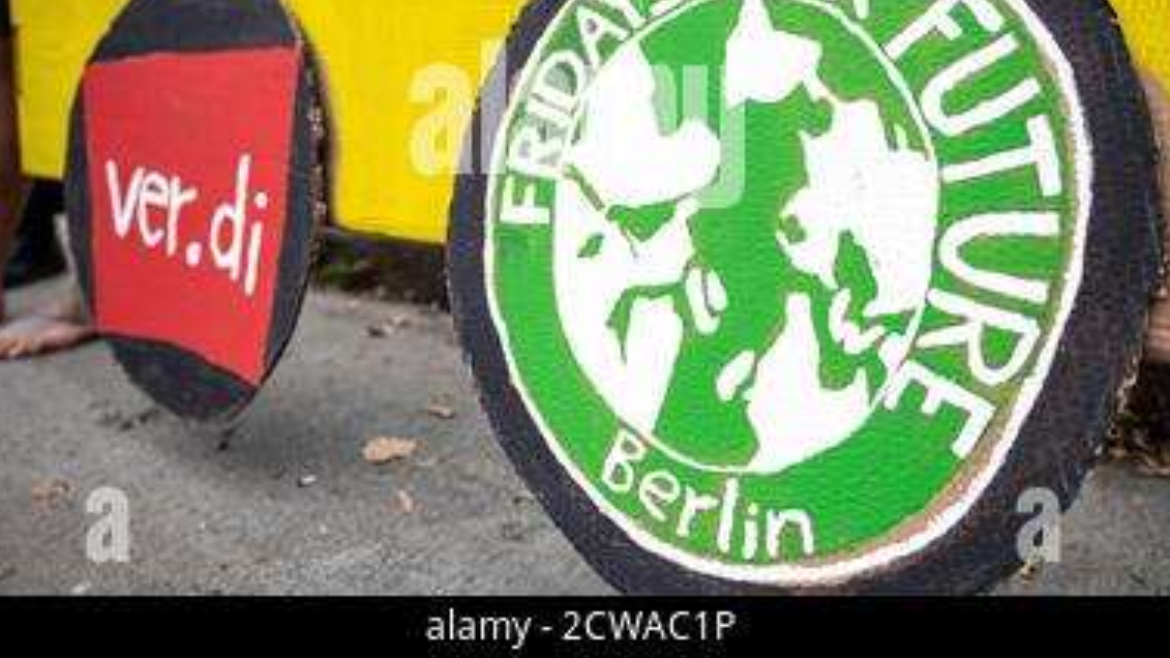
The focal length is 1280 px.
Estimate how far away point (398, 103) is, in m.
1.400
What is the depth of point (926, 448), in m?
0.997
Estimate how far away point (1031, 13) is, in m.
0.971
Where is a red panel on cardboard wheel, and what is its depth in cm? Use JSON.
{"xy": [190, 197], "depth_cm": 154.1}
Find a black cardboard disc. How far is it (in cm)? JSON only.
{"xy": [814, 240], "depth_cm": 106.0}
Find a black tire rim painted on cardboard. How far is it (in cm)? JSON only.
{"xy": [190, 35], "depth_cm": 154.5}
